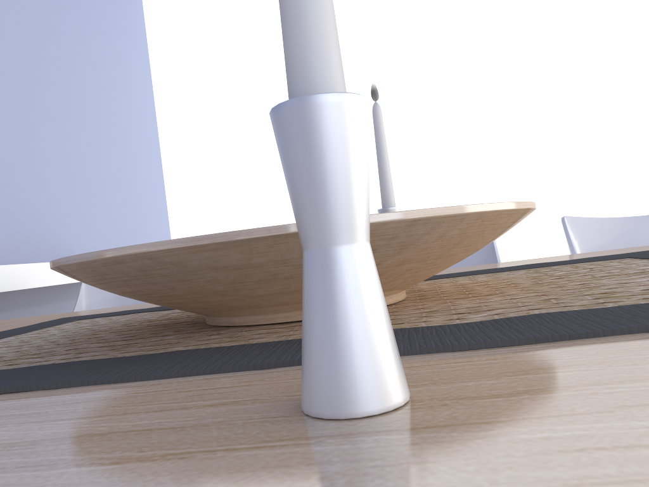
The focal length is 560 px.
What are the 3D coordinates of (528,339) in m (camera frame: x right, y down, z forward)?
(0.11, 0.05, 0.30)

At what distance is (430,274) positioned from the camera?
0.53m

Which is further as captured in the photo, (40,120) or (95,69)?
(95,69)

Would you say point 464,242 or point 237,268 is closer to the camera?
point 237,268

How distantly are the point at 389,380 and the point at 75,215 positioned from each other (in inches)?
96.6

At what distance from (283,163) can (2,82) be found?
2242 mm

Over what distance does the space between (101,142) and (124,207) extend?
0.33 metres

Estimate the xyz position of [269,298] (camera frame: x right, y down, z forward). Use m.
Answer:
(-0.05, 0.05, 0.47)

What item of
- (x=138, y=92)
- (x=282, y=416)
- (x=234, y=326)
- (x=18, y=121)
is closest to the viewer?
(x=282, y=416)

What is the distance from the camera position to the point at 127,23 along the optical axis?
10.2 ft

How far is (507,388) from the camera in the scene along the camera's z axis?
0.23 meters

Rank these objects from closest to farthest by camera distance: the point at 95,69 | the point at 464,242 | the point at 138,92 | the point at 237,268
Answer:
1. the point at 237,268
2. the point at 464,242
3. the point at 95,69
4. the point at 138,92

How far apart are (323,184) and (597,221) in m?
1.25

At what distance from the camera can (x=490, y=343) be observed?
1.00ft

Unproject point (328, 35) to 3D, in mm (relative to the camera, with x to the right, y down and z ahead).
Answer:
(2, -83, 224)

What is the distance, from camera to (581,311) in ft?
1.20

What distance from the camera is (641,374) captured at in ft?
0.73

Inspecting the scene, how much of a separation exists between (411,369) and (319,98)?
0.14 metres

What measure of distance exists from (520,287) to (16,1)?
236cm

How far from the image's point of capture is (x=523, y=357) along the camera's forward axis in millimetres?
275

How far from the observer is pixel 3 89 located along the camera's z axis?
2060 mm

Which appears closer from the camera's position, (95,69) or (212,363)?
(212,363)

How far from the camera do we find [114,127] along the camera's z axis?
2.83 m
